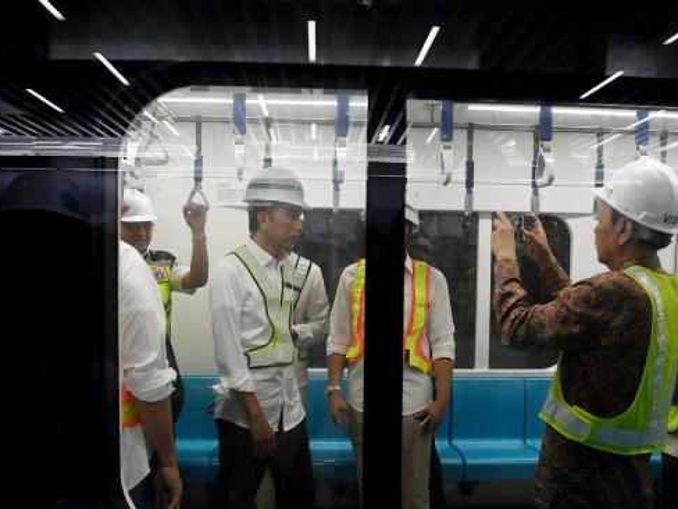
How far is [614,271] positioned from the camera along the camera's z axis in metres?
1.48

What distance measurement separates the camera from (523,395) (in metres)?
1.87

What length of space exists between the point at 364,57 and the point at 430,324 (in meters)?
0.77

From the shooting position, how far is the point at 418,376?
1.49 m

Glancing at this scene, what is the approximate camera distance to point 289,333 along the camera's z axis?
4.90 feet

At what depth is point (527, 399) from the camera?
6.13 ft

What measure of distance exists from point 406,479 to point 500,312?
21.5 inches

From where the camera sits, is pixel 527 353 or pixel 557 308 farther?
pixel 527 353

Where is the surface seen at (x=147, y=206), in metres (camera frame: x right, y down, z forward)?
(-0.50, -0.13, 1.40)

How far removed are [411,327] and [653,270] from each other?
30.0 inches

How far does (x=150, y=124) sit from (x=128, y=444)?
879 mm

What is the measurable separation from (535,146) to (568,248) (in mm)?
329

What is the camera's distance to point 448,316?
1.54 metres

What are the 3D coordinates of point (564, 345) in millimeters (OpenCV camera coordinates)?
(662, 267, 1472)

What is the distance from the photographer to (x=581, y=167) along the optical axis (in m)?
1.44

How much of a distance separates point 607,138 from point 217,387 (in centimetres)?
130

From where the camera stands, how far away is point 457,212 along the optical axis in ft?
4.71

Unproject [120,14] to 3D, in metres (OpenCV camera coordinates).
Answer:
(-0.54, -0.59, 1.32)

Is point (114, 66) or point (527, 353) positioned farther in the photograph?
point (527, 353)

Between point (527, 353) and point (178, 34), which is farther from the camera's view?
point (527, 353)

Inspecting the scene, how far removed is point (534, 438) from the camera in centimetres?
172
